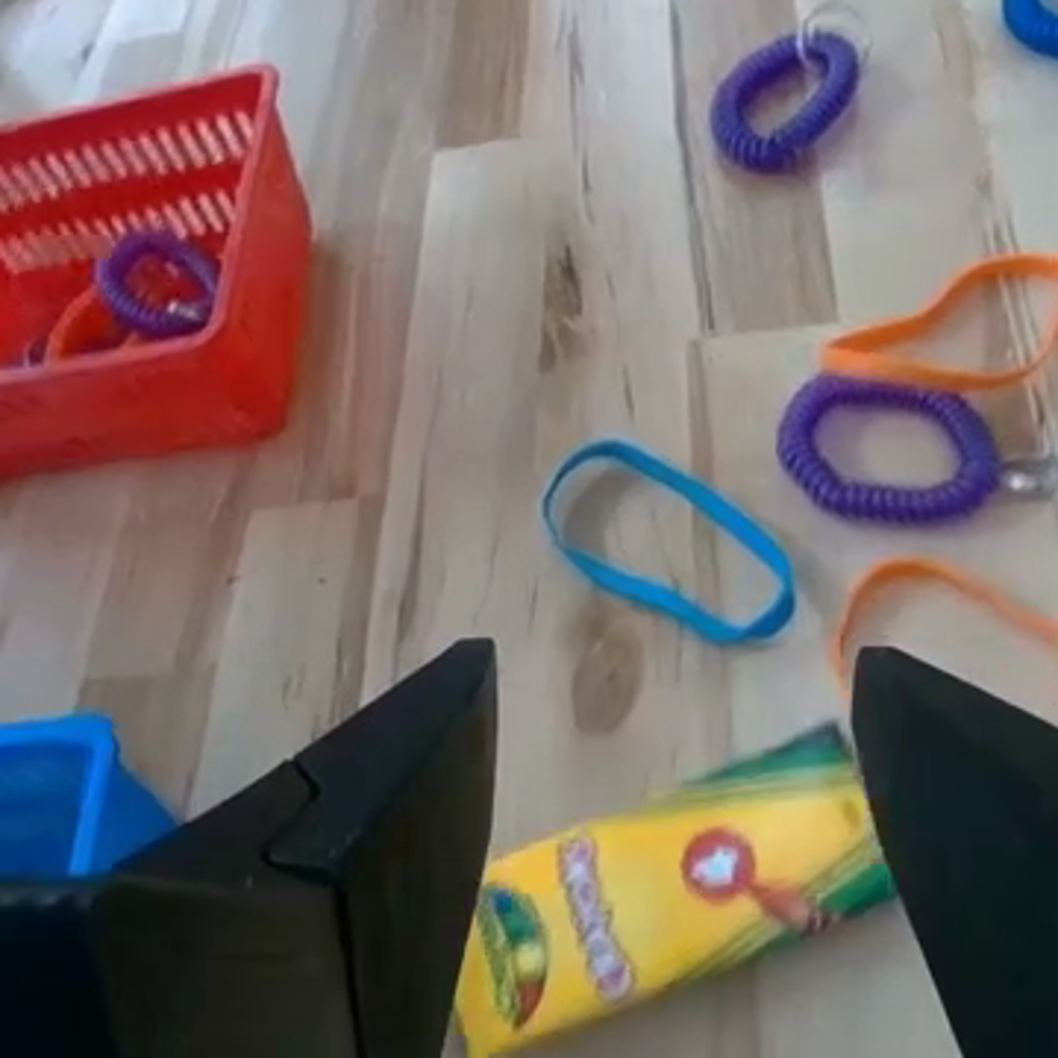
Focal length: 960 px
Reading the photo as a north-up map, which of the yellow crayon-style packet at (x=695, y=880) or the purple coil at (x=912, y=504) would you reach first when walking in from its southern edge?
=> The yellow crayon-style packet
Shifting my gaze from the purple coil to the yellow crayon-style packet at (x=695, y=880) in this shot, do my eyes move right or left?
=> Left
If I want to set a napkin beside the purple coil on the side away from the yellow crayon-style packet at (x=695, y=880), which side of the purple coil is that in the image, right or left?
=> Right
